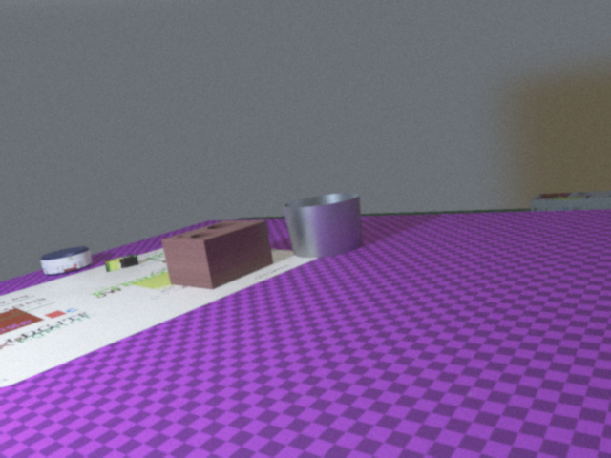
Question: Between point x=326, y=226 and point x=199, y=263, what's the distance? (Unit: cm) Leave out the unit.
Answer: 19

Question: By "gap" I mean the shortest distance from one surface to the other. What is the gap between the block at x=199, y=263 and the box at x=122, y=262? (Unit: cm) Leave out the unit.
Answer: 19

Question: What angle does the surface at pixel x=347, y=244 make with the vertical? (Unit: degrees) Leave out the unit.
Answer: 4

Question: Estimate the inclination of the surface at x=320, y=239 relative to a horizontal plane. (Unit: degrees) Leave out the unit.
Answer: 86

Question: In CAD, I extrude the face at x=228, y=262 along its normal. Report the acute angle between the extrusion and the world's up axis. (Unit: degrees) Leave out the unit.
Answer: 90

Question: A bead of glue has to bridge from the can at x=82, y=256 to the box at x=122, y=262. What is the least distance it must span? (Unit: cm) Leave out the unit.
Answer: 7

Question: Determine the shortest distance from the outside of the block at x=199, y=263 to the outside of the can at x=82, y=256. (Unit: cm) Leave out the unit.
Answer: 30

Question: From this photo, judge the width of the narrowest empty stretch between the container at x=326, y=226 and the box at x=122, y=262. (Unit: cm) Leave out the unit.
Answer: 29

